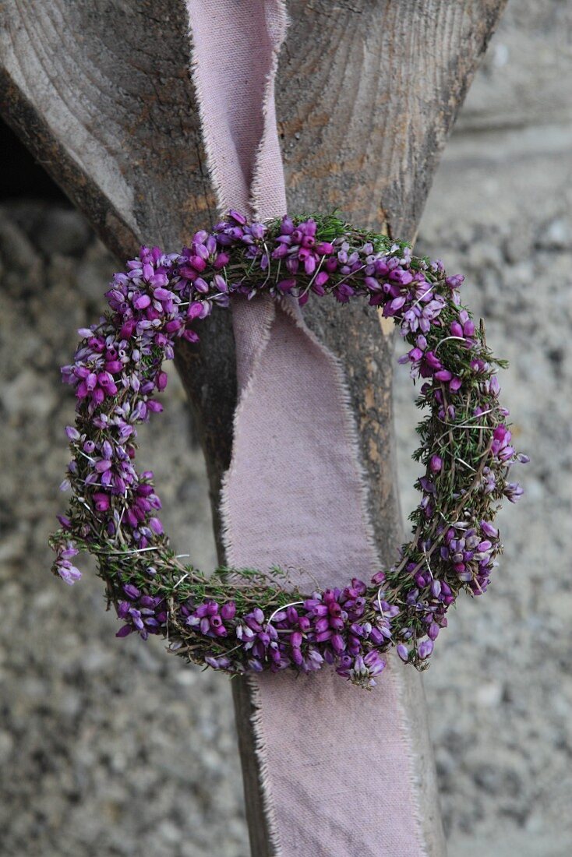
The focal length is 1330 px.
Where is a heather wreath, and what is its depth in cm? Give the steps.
Position in the image: (266, 596)
Edge pixels: (215, 229), (359, 685)
Apparent span = sqrt((359 - 215)^2 + (685 - 229)^2) = 478 px
Real span ≈ 15.5 cm
Depth = focal length * real span / apparent span = 1330 * 15.5 / 478 = 43.1 cm
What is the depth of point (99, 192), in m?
0.462
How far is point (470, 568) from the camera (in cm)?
42.5
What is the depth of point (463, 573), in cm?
42.6
